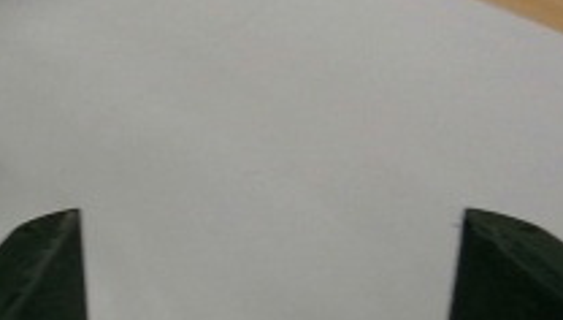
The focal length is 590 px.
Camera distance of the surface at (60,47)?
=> 36.9 cm
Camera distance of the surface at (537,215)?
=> 29.1 cm
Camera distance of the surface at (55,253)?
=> 8.2 cm
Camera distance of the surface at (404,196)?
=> 29.4 cm
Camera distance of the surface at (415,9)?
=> 41.4 cm
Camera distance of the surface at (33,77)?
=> 34.6 cm
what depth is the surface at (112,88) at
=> 34.3 cm
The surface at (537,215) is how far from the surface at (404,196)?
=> 6.2 cm
